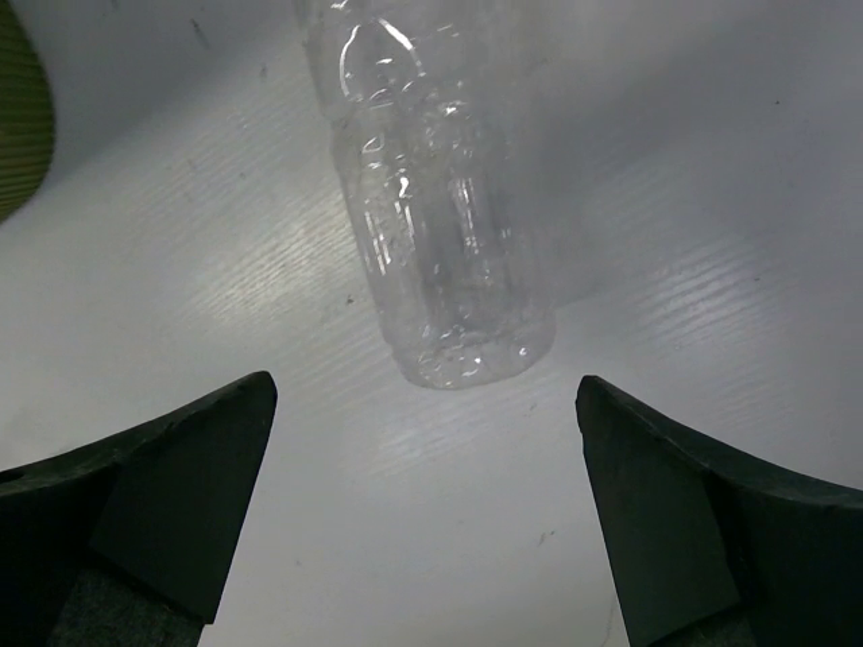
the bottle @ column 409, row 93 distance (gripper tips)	12.0 cm.
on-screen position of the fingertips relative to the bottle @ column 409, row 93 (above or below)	Below.
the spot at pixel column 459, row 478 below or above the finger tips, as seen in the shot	Below.
